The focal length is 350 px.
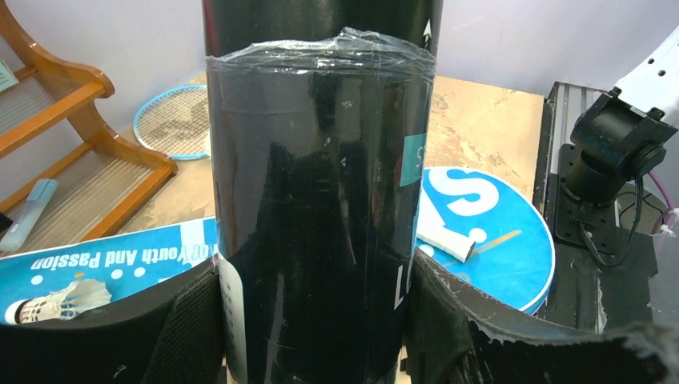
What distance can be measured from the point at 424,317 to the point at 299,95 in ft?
0.269

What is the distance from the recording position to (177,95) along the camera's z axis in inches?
27.37

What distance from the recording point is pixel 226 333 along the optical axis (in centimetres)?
11.1

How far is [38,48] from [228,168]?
1.842 feet

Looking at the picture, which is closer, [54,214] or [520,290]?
[520,290]

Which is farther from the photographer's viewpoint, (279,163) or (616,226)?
(616,226)

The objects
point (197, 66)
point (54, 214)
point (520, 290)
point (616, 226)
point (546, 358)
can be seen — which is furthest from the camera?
point (197, 66)

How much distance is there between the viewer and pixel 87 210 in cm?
49.9

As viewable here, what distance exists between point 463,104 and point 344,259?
633mm

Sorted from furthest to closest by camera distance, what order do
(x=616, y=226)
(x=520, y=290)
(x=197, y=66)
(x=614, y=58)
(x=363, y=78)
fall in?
(x=197, y=66), (x=614, y=58), (x=616, y=226), (x=520, y=290), (x=363, y=78)

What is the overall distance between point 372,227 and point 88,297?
39.1 centimetres

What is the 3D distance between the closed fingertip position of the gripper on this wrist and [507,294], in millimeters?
309

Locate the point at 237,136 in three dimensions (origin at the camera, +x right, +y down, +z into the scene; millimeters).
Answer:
(-25, -14, 81)

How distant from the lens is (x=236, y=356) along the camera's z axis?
106 mm

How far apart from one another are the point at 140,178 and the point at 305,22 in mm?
571

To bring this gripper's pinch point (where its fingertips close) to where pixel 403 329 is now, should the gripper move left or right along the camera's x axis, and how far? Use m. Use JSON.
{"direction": "right", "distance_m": 0.028}

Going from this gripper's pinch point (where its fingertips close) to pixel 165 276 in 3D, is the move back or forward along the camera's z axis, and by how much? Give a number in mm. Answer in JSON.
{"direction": "forward", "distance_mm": 256}

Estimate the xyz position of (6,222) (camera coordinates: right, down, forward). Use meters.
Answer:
(-0.451, 0.036, 0.454)

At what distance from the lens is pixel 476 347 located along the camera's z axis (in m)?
0.075

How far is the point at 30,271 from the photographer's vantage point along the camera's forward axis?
38.2 centimetres

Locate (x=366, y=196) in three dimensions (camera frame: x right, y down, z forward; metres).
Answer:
(0.005, 0.000, 0.083)

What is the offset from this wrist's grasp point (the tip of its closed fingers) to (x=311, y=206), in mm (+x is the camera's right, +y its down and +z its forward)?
(0, -22, -67)

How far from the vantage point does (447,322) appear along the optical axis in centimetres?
9.3

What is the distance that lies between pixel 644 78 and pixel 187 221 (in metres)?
0.573

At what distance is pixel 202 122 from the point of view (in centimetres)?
62.8

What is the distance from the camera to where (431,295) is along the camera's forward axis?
0.355 ft

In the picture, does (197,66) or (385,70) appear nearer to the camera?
(385,70)
